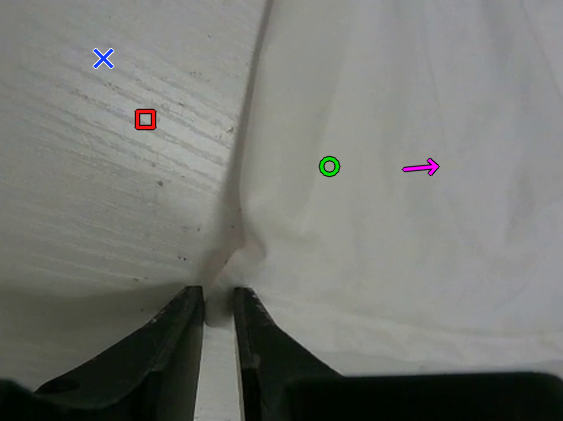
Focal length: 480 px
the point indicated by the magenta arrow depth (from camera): 8 inches
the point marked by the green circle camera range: 7 inches
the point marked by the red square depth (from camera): 5 inches
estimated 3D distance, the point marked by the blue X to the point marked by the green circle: 3 inches
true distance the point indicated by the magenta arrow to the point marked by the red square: 5 inches
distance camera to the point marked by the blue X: 5 inches
